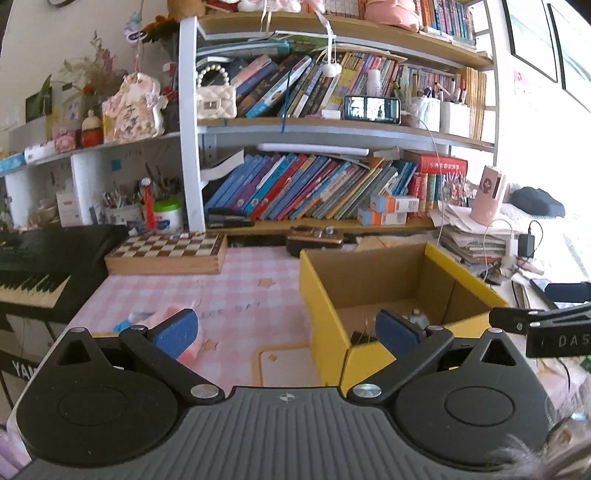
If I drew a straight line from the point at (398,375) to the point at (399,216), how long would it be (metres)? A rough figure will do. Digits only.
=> 0.78
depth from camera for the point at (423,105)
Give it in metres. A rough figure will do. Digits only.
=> 0.61
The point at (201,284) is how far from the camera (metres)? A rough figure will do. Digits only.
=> 0.55
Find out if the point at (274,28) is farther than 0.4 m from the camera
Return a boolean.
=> true
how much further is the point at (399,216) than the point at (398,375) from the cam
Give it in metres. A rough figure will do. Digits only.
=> 0.71
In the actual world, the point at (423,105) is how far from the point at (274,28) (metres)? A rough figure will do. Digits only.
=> 0.45
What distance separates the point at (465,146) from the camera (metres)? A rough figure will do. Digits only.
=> 0.75
